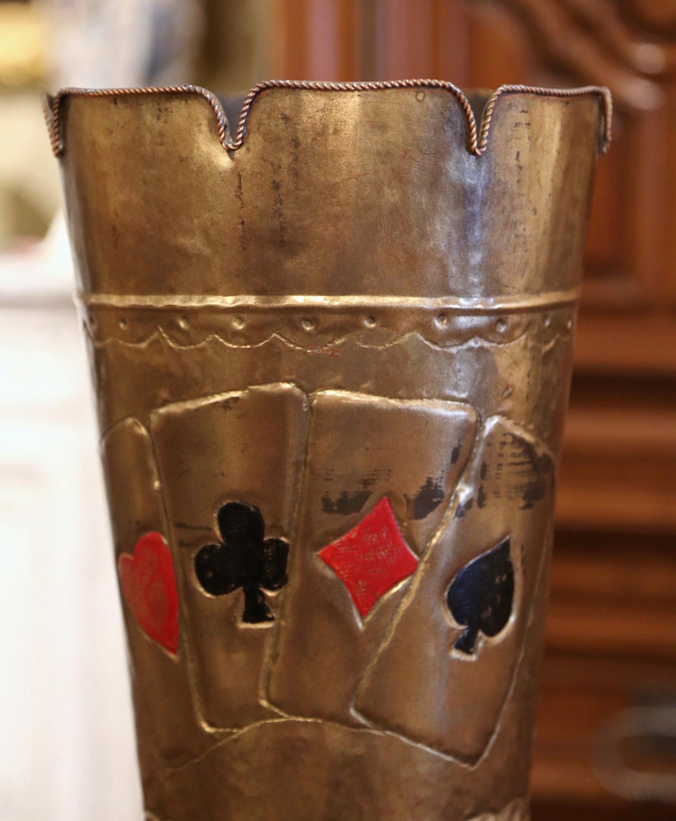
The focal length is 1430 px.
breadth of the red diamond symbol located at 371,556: 2 in
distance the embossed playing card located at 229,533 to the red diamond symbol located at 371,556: 2 in
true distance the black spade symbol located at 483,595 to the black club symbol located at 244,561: 4 in
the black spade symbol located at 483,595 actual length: 2 in
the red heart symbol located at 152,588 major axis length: 2 in
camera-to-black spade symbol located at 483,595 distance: 24 in
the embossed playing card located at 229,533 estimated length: 5 in
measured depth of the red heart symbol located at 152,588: 24 in
